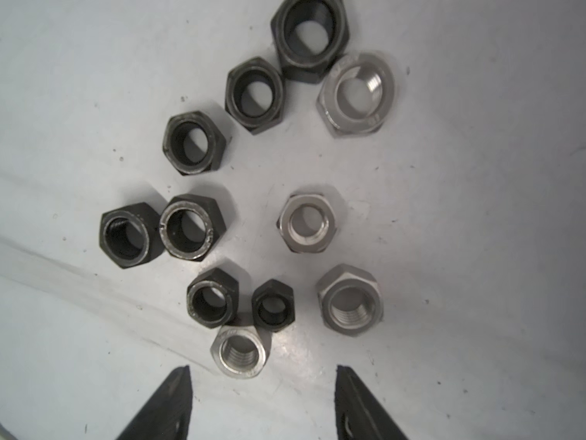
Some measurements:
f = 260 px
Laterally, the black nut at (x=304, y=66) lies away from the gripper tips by 1.2 cm right.
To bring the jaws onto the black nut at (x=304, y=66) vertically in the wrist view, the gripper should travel 9.5 cm up.
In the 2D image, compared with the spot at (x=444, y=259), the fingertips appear lower.
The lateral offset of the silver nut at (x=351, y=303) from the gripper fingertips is 3.6 cm right.
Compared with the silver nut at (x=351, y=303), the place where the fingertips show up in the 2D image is lower.
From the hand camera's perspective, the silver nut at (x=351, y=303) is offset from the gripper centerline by 1.4 cm up.
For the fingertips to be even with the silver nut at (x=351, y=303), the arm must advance 2.4 cm.
